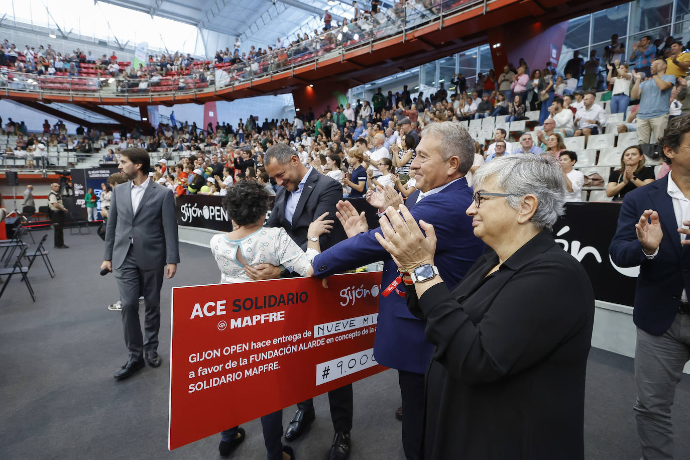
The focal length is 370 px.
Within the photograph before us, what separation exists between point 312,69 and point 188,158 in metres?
7.38

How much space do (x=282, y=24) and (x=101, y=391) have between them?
1201 inches

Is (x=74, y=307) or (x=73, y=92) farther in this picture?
(x=73, y=92)

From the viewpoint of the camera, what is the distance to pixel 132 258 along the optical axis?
3.42 meters

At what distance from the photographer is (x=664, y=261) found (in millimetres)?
1764

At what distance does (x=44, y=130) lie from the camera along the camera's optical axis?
76.8ft

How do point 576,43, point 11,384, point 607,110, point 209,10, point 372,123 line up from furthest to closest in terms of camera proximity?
1. point 209,10
2. point 576,43
3. point 372,123
4. point 607,110
5. point 11,384

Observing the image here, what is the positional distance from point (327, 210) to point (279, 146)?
0.57 meters

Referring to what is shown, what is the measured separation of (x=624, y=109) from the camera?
24.7 ft

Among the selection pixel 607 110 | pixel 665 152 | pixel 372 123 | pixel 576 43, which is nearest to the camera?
pixel 665 152

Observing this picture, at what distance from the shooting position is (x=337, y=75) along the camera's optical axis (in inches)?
742

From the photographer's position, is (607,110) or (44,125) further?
(44,125)

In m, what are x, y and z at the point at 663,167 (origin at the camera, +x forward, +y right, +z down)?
(4.27, 3.70, -0.73)

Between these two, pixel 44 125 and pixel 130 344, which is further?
pixel 44 125

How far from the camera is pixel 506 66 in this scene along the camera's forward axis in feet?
36.0

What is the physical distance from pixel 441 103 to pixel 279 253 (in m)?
11.9

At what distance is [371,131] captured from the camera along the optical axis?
11336mm

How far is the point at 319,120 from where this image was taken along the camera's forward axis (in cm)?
1680

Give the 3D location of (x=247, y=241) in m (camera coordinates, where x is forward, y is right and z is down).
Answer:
(2.02, -0.54, 0.06)

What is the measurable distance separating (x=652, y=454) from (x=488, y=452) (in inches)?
57.1

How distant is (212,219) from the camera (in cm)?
969

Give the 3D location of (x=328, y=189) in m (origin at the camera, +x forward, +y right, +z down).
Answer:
(2.56, -0.12, -0.29)

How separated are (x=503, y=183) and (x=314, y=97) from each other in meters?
20.7
